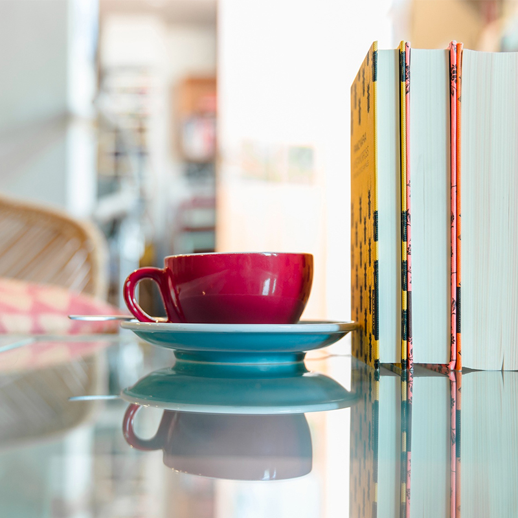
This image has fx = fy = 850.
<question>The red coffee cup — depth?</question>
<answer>56.6cm</answer>
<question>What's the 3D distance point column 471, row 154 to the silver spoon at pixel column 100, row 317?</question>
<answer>26.1cm</answer>
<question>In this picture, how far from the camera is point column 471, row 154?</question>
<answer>52.8cm</answer>
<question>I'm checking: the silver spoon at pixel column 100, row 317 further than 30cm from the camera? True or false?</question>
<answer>True</answer>
